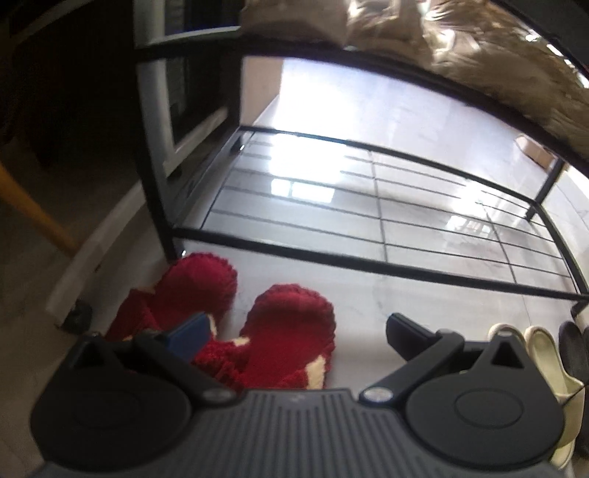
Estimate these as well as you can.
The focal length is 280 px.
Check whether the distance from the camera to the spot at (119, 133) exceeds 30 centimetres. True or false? True
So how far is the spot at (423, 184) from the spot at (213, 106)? Roughly 48.1 centimetres
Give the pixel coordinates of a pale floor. (368, 305)
